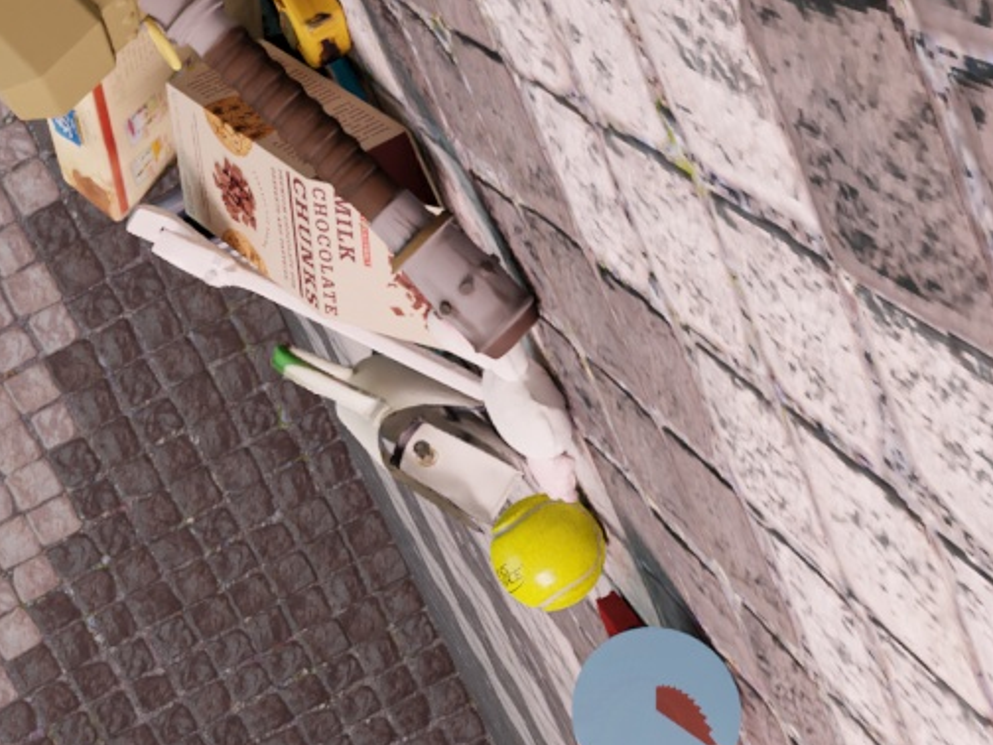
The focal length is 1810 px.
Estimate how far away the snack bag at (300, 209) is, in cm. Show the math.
Edge pixels: (173, 76), (455, 347)
Real span ≈ 22.0 cm
Apparent span = √((455 − 173)² + (347 − 76)²) = 391 px
Depth = focal length × real span ÷ apparent span = 1810 × 22.0 ÷ 391 = 101.8 cm
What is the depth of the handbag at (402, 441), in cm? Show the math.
Edge pixels: (282, 347), (522, 498)
Real span ≈ 19.0 cm
Apparent span = √((522 − 282)² + (498 − 347)²) = 284 px
Depth = focal length × real span ÷ apparent span = 1810 × 19.0 ÷ 284 = 121.1 cm
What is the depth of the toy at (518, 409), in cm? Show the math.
Edge pixels: (480, 351), (574, 501)
Real span ≈ 9.2 cm
Apparent span = √((574 − 480)² + (501 − 351)²) = 177 px
Depth = focal length × real span ÷ apparent span = 1810 × 9.2 ÷ 177 = 94.1 cm
